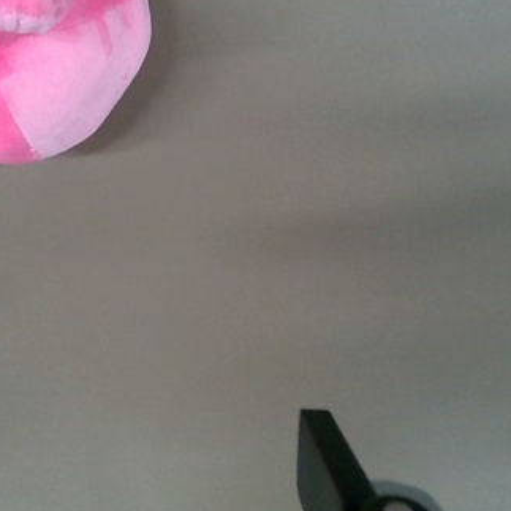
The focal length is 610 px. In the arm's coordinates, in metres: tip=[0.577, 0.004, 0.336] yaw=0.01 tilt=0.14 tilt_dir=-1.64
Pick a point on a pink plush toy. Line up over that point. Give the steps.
Pink plush toy: pixel (32, 68)
Spot straight below the gripper: (152, 171)
Error right in the picture ≈ -0.059 m
Error up in the picture ≈ 0.087 m
Picture right, in the arm's axes = (cos(yaw), sin(yaw)) = (cos(0.01), sin(0.01)) = (1.000, 0.010)
Picture up, in the arm's axes = (-sin(yaw), cos(yaw)) = (-0.010, 1.000)
Move = error right · picture right + error up · picture up = -0.059 · (1.000, 0.010) + 0.087 · (-0.010, 1.000) = (-0.060, 0.086) m
New position = tip + move = (0.577, 0.004) + (-0.060, 0.086) = (0.517, 0.090) m
Length of the move = √((-0.060)² + 0.086²) = 0.105 m
Lined up to begin with (within 0.02 m)? 0.105 ≥ 0.02, so no
